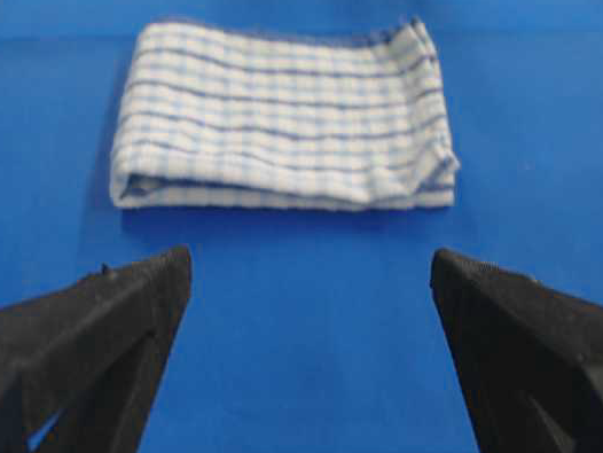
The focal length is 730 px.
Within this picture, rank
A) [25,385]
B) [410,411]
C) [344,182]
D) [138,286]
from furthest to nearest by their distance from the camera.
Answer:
[344,182] → [410,411] → [138,286] → [25,385]

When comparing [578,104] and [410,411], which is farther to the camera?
[578,104]

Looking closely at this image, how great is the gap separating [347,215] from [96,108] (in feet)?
0.526

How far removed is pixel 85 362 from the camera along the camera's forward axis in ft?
0.356

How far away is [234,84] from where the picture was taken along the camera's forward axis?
42.0 centimetres

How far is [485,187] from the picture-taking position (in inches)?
15.33

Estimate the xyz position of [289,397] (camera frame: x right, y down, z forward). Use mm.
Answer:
(-5, 72, 306)

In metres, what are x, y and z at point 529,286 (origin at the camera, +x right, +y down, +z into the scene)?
(0.040, 0.011, 0.129)

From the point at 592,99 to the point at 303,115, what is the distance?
0.584 ft

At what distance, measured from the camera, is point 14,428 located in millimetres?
90

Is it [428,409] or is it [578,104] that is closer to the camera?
[428,409]

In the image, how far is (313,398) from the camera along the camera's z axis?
1.004ft

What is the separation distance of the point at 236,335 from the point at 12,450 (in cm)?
23.6

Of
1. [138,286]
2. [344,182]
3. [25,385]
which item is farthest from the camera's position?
[344,182]

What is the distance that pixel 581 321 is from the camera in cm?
10.8

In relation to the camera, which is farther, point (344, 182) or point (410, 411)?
point (344, 182)

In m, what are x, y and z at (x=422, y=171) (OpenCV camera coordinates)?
(0.060, -0.027, 0.365)

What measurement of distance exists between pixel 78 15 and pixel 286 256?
24.1cm

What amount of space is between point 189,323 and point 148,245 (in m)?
0.050

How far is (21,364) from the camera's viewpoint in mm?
93

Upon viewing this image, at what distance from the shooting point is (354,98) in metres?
0.423

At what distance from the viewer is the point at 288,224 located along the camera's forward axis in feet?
1.207

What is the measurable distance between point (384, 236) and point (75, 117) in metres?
0.189
